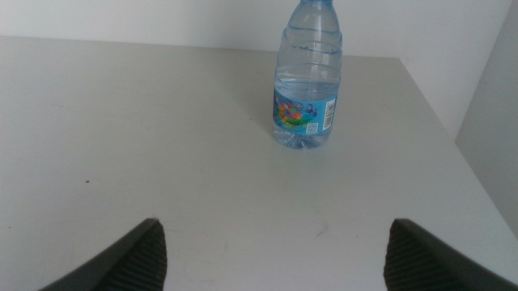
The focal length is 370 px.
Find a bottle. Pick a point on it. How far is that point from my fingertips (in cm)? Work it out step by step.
Where the fingertips would meet: pixel (279, 242), depth: about 11.9 cm
Bottle: pixel (310, 51), depth: about 33.3 cm
Forward = object depth - fingertip depth = 33.3 - 11.9 = 21.4 cm
Right of the fingertips: about 4.0 cm
Down from the fingertips: about -11.7 cm
Straight-line distance = sqrt(forward^2 + right^2 + down^2) = sqrt(21.4^2 + 4.0^2 + (-11.7)^2) = 24.7 cm
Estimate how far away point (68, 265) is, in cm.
26.5
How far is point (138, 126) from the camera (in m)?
0.416
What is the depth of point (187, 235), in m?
0.292
